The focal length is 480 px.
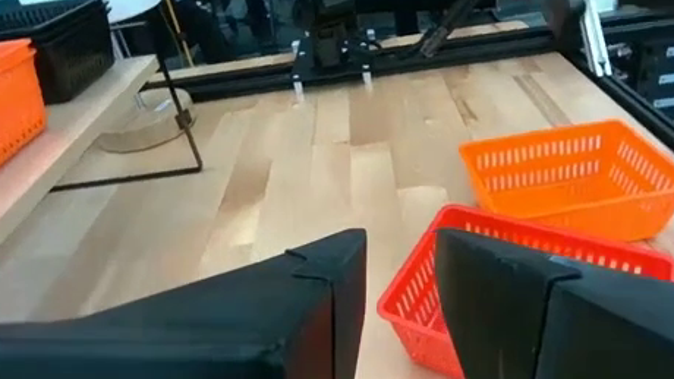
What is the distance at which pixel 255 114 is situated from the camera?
0.686m

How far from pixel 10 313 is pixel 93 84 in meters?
0.215

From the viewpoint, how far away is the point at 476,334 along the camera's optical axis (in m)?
0.084

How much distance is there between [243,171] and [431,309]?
1.003 feet

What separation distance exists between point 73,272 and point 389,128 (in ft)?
1.233

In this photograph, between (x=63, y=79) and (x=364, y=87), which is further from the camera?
(x=364, y=87)

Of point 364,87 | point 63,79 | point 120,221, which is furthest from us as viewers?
point 364,87

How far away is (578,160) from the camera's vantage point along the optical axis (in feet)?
1.397

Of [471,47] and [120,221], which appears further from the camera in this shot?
[471,47]

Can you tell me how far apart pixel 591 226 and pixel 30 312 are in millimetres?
473

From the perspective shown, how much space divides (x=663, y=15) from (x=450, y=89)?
353 mm

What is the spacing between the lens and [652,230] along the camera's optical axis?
1.185ft

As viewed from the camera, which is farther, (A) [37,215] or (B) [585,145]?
(A) [37,215]

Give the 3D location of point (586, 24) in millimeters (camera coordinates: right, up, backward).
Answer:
(342, 226, -623)

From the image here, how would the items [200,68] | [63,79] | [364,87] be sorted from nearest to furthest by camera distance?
[63,79] < [364,87] < [200,68]

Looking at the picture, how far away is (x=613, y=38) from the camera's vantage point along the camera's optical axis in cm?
67.8

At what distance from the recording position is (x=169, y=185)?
0.562 meters

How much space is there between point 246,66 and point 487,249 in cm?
79.7

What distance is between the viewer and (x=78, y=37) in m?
0.411

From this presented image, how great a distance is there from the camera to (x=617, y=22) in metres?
0.692

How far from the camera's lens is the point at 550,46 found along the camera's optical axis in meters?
0.699

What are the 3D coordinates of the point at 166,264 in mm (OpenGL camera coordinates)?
(-158, -69, -449)

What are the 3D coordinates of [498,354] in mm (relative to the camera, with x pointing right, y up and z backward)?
(26, -27, -76)
